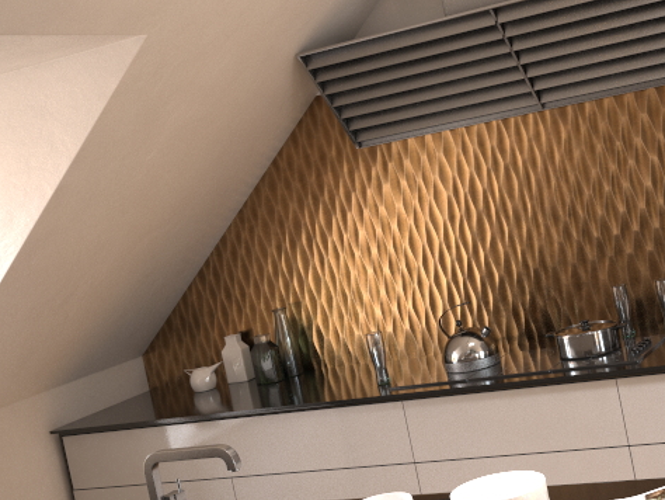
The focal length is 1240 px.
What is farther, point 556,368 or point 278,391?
point 278,391

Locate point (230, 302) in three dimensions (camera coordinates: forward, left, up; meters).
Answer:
(5.21, 0.42, -0.22)

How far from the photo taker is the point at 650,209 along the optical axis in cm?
426

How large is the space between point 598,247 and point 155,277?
5.74 feet

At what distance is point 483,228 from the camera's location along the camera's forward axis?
4.59 metres

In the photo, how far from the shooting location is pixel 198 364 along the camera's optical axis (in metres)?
5.35

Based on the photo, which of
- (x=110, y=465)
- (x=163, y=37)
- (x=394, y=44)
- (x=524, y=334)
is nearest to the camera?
(x=163, y=37)

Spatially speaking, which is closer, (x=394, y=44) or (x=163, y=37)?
(x=163, y=37)

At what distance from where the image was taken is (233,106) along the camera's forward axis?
14.4 ft

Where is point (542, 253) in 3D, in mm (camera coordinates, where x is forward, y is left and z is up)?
(4486, -764, -13)

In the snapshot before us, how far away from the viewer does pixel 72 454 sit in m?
4.95

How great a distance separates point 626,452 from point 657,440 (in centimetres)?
11

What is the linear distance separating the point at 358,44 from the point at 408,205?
69 cm

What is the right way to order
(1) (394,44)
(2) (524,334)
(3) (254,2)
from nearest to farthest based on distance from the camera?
1. (3) (254,2)
2. (1) (394,44)
3. (2) (524,334)

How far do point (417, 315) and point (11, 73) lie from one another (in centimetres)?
176

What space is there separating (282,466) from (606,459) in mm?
1206

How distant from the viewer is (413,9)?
4.59 meters

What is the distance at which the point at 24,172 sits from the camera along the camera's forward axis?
397cm

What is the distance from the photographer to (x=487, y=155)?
453cm

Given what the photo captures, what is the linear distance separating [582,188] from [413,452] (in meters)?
1.10

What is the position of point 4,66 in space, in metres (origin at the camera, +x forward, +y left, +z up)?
(3.78, 0.97, 0.54)

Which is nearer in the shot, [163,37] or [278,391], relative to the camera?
[163,37]

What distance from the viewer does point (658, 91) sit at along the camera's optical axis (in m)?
4.17
